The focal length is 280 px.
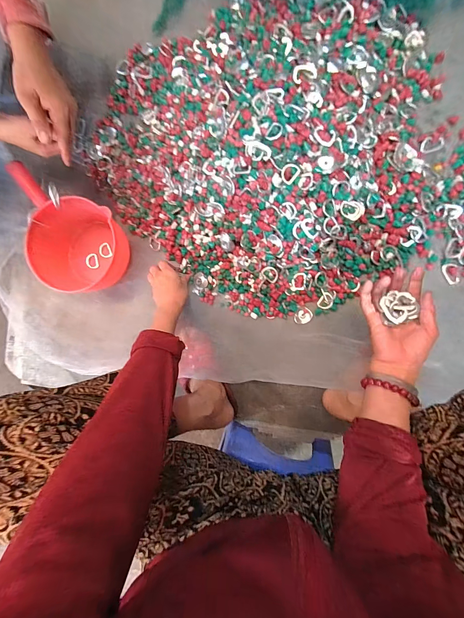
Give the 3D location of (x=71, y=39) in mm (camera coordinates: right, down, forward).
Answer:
(-352, -593, 617)

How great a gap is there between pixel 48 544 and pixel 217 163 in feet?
1.789

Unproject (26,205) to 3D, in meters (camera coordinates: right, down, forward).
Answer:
(-0.468, -0.236, 0.639)

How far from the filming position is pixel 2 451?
0.885ft

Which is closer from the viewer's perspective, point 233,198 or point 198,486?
point 198,486

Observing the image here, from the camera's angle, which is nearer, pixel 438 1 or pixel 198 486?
pixel 198 486

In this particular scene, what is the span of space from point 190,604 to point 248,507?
0.702 ft

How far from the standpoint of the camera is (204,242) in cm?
57.5

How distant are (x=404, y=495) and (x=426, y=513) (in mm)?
31

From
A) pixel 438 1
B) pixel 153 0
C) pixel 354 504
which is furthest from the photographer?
pixel 153 0

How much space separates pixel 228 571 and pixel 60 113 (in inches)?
23.12

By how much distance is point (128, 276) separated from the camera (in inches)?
25.05

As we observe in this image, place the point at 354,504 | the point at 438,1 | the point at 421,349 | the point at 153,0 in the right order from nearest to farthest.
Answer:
the point at 354,504
the point at 421,349
the point at 438,1
the point at 153,0

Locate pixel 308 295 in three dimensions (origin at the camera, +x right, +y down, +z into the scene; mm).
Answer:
(155, -28, 572)

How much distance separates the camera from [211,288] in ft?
1.981

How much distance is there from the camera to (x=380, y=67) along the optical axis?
50.9cm

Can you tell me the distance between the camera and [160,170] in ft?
1.881

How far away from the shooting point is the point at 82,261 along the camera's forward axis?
2.101 ft

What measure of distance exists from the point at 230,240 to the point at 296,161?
0.604 feet

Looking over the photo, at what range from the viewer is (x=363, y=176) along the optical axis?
512 mm

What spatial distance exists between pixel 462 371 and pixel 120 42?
970 mm

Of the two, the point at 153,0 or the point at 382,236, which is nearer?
the point at 382,236

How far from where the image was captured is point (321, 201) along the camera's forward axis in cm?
51.8
